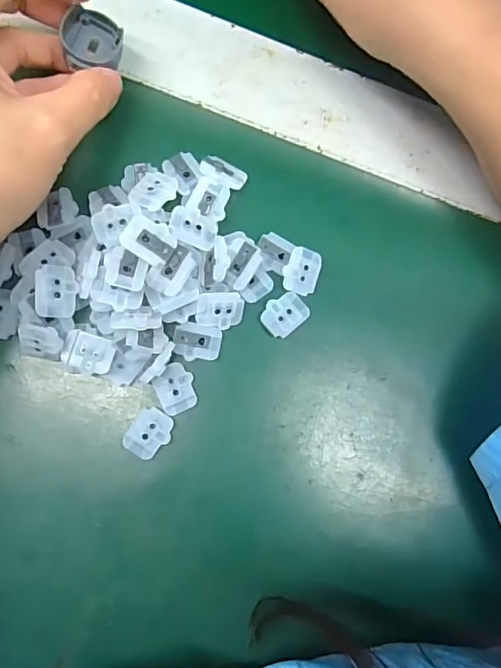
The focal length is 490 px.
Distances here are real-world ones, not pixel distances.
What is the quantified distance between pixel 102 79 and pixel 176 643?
0.793 ft

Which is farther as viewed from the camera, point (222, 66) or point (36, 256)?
point (222, 66)

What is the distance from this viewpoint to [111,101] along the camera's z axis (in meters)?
0.211

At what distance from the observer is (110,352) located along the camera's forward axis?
0.210 m

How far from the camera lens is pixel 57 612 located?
8.06 inches

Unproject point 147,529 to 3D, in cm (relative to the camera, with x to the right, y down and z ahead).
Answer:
(-4.4, 8.4, 21.1)

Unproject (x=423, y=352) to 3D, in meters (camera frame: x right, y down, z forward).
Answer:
(0.084, 0.009, 0.237)

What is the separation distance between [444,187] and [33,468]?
0.236m

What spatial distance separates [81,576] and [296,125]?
23.1 centimetres

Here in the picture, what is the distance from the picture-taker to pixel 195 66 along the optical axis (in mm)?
241

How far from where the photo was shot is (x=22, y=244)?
0.216 metres

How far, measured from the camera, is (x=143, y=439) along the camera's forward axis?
0.212 metres

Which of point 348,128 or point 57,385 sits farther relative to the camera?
point 348,128

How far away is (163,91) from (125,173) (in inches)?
1.88

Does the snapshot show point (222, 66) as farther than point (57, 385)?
Yes

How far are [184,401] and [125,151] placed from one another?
0.393ft

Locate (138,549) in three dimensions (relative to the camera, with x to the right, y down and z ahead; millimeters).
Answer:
(-48, 92, 210)

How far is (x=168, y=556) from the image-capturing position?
8.30 inches

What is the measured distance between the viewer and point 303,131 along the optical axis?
9.58 inches

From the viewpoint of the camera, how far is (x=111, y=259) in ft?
0.657

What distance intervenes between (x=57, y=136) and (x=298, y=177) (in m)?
0.112
